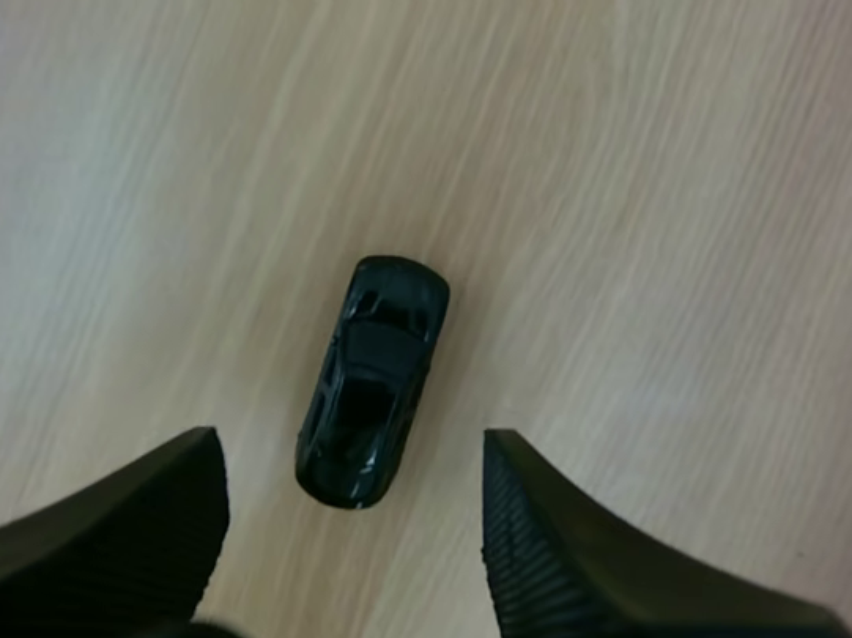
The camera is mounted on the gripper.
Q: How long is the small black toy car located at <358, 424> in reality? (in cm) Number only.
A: 6.8
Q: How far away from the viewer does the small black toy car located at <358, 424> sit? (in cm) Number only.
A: 15.8
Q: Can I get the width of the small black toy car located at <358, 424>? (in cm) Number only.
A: 2.6
